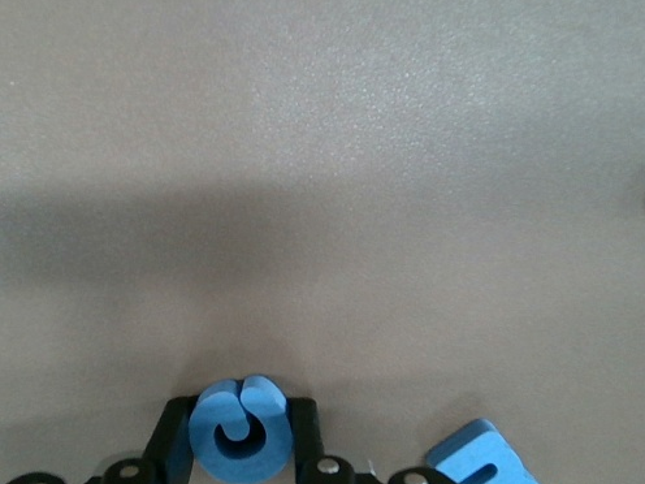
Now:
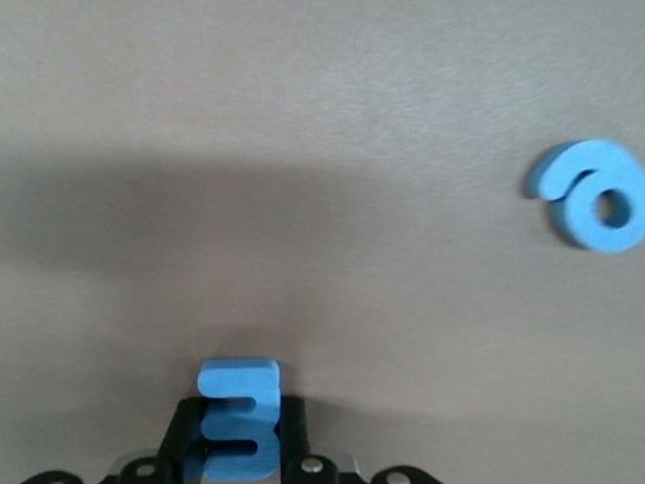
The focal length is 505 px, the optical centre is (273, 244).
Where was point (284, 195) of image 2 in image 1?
[427, 271]
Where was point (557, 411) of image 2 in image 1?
out of view
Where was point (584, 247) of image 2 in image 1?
out of view
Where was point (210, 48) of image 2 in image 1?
[328, 155]
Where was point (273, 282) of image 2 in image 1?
[435, 352]
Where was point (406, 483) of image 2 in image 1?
on the gripper
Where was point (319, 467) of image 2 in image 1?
on the gripper
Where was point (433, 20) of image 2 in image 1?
[531, 74]
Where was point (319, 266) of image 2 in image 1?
[474, 326]
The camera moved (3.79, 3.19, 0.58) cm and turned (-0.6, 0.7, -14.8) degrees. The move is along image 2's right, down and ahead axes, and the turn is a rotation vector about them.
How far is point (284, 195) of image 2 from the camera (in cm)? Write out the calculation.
Same point in image 1: (427, 271)
Lens distortion: small
Corrected for the turn = (427, 271) rotated by (0.6, -0.7, 14.8) degrees = (409, 303)
Parallax in x = 409 − 284 = 125 px
Pixels from centre = 409 − 273 = 136 px
Depth = (focal length × move right − pixels from centre × move ahead) / parallax = (505 × 3.79 − 136 × 0.58) / 125 = (1913.95 − 78.88) / 125 = 1835.07 / 125 = 14.7 cm
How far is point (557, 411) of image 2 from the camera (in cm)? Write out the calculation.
Same point in image 1: out of view, so can't triangulate
Estimated depth ≈ 15.4 cm
